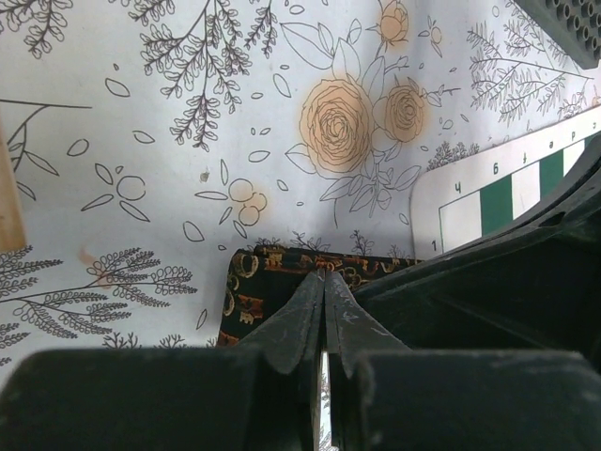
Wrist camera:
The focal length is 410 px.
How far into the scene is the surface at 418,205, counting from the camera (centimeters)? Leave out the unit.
20.2
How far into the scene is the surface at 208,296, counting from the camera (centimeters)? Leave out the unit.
14.7
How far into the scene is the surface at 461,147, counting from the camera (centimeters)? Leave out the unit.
21.7
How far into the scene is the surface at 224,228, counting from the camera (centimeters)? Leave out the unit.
14.7
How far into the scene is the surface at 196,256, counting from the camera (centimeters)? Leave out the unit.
14.2
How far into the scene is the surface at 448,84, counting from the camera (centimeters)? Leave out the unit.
20.3
